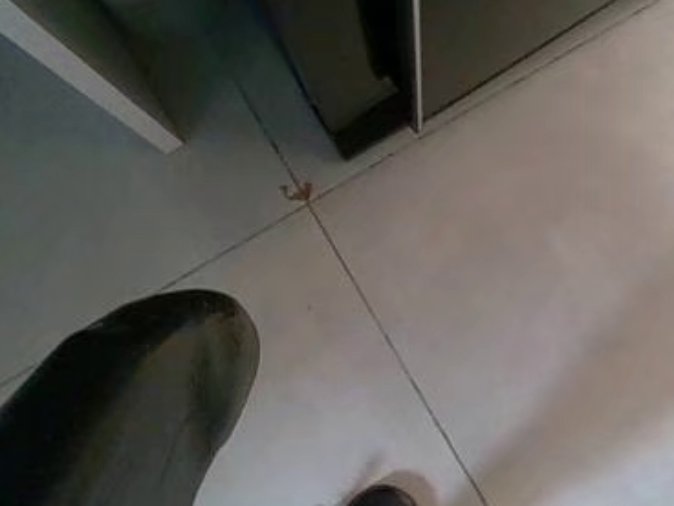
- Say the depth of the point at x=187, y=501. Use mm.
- Depth: 94 millimeters.
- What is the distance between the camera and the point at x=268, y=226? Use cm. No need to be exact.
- Roughly 69 centimeters.
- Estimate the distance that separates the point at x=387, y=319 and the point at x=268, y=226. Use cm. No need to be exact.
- It's about 14 centimeters.
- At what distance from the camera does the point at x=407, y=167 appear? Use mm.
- 676 millimeters.
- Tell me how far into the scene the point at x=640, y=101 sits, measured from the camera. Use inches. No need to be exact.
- I'd say 26 inches.
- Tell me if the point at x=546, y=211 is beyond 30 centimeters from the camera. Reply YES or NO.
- YES.
